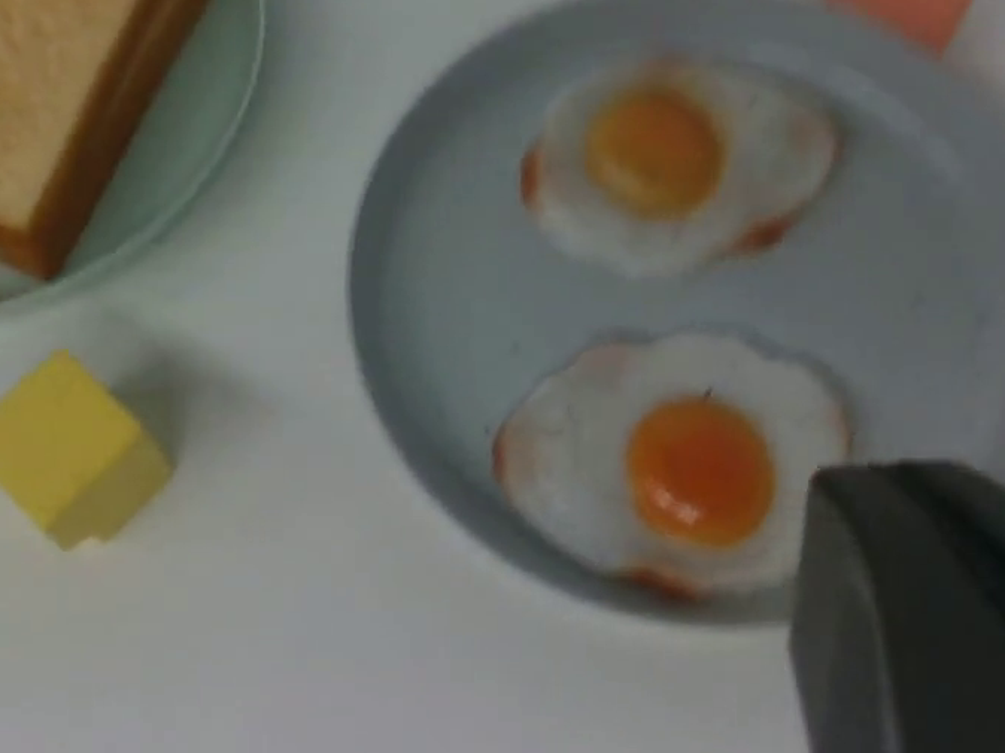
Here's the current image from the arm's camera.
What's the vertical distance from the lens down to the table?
The camera is at 14.0 in.
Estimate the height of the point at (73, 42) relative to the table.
Its height is 1.6 in.
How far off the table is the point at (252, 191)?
It's 0.0 in up.
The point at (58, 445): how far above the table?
It's 1.4 in up.
